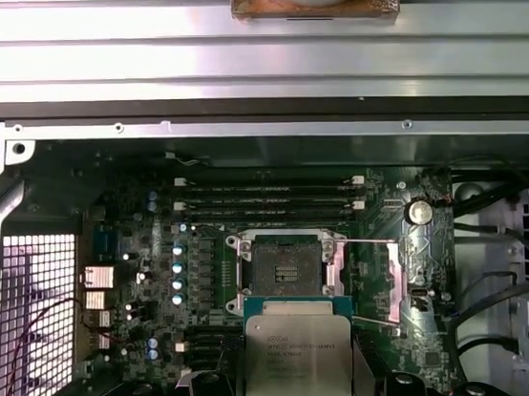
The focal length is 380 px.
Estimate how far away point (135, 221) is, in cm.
32.9
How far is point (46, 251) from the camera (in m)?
0.256
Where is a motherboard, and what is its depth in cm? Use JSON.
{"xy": [208, 239], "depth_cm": 32.4}
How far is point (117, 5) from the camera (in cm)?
36.0
